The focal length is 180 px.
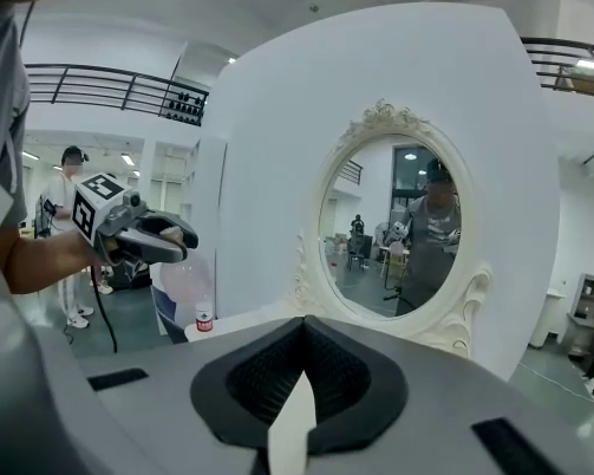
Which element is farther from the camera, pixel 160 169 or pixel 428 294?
pixel 160 169

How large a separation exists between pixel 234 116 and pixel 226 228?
107.8 centimetres

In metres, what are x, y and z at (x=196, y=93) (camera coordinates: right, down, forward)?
(-2.381, -3.316, 3.195)

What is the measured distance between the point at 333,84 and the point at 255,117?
72.3cm

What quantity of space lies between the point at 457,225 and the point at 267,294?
34.20 inches

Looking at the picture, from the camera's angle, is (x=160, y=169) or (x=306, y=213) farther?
(x=160, y=169)

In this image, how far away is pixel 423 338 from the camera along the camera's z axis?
35.6 cm

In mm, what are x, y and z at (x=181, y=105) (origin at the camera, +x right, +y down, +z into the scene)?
(-2810, -3121, 3289)

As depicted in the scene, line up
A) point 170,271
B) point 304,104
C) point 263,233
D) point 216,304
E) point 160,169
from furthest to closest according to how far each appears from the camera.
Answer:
point 160,169
point 216,304
point 263,233
point 304,104
point 170,271

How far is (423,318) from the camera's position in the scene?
1.183 ft

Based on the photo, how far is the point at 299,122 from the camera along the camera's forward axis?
0.737 meters

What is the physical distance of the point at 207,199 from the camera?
5.037ft

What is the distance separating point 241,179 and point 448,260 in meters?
1.246

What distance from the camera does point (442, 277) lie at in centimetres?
35.6

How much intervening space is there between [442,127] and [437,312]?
0.449 meters

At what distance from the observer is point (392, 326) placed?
427 millimetres

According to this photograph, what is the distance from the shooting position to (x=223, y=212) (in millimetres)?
1496

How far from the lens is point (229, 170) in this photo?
1431 mm

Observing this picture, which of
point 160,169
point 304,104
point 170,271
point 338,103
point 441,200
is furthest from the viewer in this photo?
point 160,169

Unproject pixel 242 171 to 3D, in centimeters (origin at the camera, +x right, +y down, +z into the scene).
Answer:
(-38.9, -46.5, 120.7)

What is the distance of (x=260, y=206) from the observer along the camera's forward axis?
0.987 m

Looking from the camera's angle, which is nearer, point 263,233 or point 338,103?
point 338,103

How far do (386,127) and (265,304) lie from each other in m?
0.959
